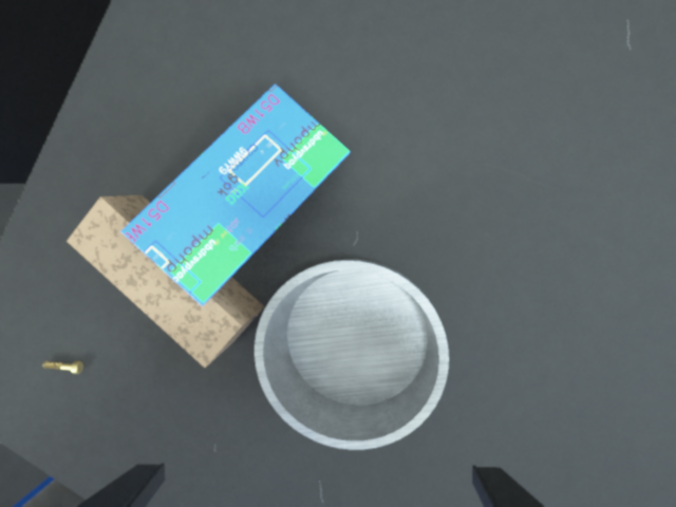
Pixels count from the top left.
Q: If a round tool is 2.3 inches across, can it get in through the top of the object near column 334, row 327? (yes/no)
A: Yes
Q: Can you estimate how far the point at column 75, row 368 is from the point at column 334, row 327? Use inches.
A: 6.5 inches
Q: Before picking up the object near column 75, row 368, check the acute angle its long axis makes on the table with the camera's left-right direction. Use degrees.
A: 2°
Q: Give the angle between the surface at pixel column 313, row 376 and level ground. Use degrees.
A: 0°
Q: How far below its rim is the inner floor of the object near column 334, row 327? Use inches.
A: 1.3 inches
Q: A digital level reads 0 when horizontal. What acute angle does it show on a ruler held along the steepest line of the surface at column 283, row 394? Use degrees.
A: 84°
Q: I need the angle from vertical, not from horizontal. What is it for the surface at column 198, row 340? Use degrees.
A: 90°
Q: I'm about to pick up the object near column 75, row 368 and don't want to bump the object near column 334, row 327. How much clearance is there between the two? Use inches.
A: 5.0 inches
